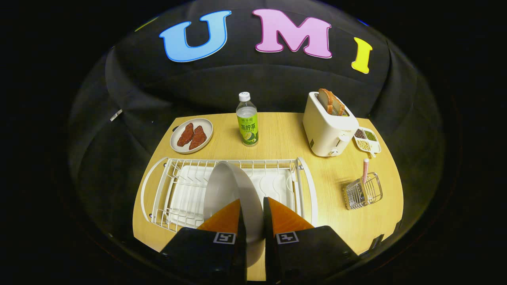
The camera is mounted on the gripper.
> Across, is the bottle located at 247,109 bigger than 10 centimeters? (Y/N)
N
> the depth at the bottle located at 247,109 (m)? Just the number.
0.347
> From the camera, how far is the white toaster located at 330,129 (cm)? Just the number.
31.2
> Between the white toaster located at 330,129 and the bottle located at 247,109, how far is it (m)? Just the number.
0.238
